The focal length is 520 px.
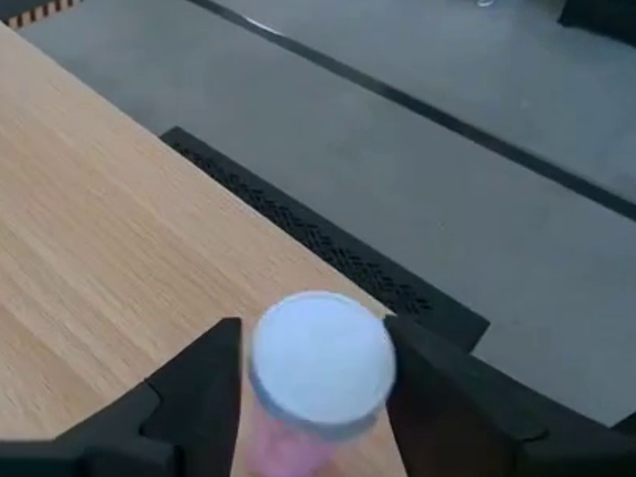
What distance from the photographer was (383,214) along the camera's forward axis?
60.54 inches

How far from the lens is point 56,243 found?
18.6 centimetres

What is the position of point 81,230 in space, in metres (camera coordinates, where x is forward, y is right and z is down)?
(0.191, -0.092, -0.003)

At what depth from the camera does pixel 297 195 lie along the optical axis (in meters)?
1.560

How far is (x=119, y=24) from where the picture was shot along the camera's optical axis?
2158 mm

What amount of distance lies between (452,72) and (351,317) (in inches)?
83.53

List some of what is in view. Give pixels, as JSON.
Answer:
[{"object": "pink bottle", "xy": [287, 439]}]

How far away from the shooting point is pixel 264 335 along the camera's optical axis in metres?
0.094

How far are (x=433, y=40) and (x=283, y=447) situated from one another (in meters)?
2.307

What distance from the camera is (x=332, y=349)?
93 mm

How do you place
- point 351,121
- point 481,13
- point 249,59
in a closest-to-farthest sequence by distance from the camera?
point 351,121 < point 249,59 < point 481,13

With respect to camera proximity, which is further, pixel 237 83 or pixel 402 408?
pixel 237 83

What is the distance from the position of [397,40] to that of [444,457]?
7.491 feet

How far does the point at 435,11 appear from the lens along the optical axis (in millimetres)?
2354

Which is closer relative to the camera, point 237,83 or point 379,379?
point 379,379

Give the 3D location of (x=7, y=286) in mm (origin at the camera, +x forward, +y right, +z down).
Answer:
(172, -112, 17)

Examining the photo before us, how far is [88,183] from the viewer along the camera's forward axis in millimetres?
207

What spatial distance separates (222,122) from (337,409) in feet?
5.775
